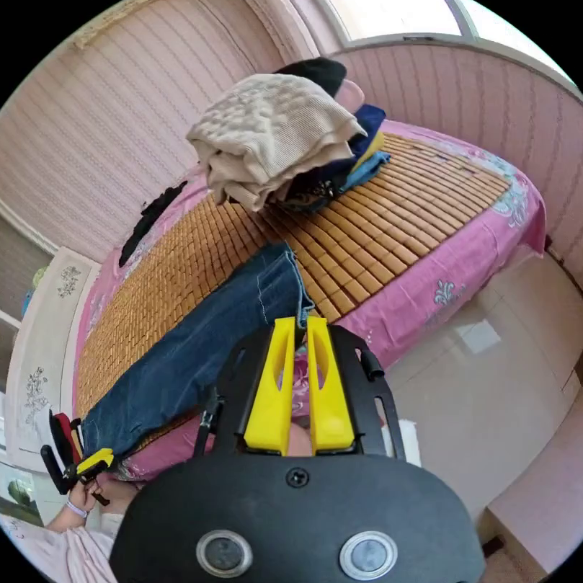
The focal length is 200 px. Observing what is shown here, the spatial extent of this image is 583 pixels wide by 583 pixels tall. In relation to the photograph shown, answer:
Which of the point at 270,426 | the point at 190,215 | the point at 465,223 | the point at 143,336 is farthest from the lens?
the point at 190,215

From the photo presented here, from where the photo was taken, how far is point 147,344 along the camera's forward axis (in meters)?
0.485

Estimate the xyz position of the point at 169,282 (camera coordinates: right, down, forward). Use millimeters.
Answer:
(-390, -39, 585)

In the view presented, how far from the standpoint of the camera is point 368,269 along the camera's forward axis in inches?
11.72

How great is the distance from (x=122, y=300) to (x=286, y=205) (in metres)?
0.864

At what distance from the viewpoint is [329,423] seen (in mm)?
57

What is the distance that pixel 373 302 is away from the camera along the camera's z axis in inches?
10.75

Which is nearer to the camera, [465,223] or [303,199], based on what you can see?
[465,223]

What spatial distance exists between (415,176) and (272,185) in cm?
33.1

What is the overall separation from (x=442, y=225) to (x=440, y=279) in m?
0.102

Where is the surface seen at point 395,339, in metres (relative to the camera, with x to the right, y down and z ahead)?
(0.154, 0.068, 0.268)

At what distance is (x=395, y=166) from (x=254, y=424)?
572 mm

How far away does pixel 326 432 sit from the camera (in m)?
0.055

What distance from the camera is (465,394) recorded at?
0.477 metres

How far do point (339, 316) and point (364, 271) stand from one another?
8.3cm

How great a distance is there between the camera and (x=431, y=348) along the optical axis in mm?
617

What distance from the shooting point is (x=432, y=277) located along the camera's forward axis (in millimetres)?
257

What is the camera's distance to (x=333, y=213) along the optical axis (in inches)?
15.61

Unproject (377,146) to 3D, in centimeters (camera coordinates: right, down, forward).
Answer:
(20.6, -36.7, 40.9)

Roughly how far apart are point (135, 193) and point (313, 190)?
194.6cm

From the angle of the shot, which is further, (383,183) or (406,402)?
(406,402)

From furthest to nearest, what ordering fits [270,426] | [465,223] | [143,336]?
1. [143,336]
2. [465,223]
3. [270,426]

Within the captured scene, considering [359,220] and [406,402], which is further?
[406,402]
